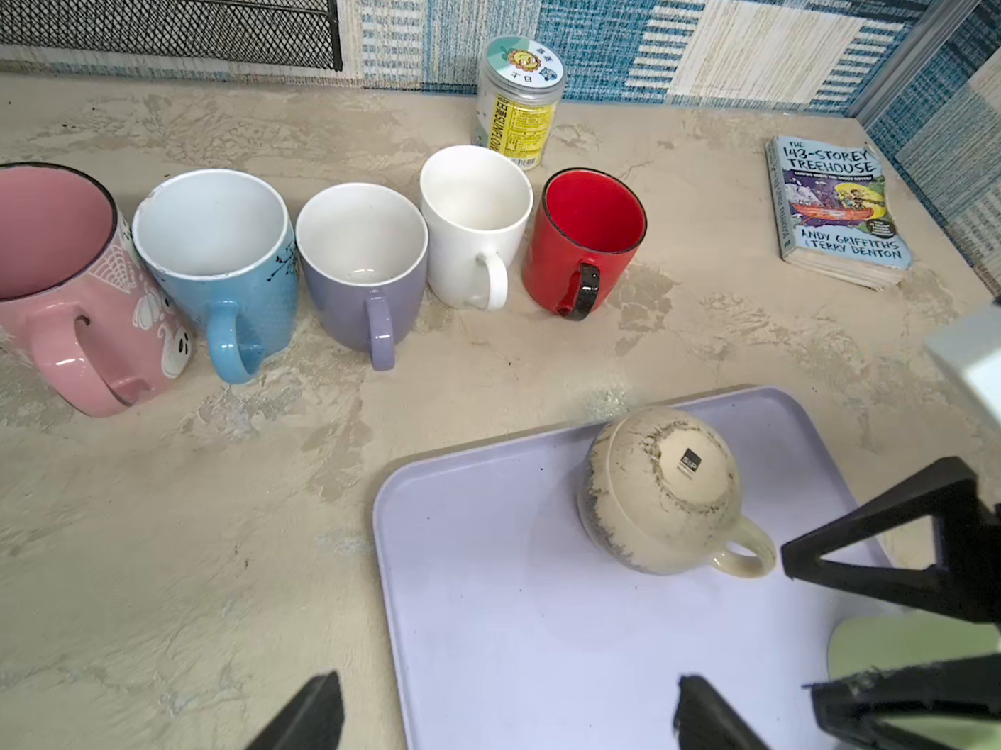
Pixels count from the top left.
Prompt: Is the cream mug seen at (661, 492)'s pixel column index in the image lower than the white mug seen at (477, 188)'s?
Response: no

Prompt: Coming at the white mug seen at (477, 188) from the side opposite the cream mug seen at (661, 492): is that the left or right in the camera image?
Response: left

